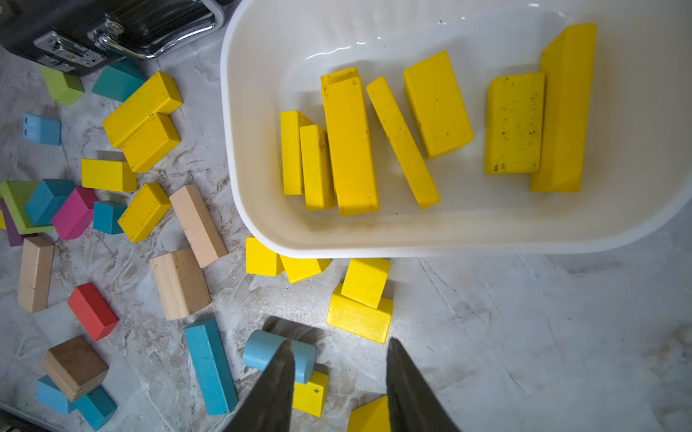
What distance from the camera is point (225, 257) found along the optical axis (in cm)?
24.7

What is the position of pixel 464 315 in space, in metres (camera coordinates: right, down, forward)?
(0.100, 0.076, 0.196)

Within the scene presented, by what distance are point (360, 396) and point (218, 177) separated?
23.8 centimetres

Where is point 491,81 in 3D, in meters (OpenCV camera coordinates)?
(0.109, -0.090, 0.176)

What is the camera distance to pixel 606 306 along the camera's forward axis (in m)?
0.17

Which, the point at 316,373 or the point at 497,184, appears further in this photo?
the point at 316,373

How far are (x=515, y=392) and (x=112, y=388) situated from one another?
44.8 cm

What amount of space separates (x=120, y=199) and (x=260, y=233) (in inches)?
9.08

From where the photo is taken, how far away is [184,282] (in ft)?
0.76

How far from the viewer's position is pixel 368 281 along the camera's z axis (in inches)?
7.17

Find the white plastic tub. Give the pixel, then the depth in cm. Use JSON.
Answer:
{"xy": [239, 157], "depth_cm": 16.4}

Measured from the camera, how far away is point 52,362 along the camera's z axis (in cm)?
28.2

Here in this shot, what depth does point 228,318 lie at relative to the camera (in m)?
0.25

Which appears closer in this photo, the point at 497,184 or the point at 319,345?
the point at 497,184

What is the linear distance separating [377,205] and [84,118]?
35.3 centimetres

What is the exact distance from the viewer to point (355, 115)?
0.17 metres

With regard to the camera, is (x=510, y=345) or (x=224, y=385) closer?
(x=510, y=345)

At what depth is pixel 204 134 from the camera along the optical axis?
0.24 meters
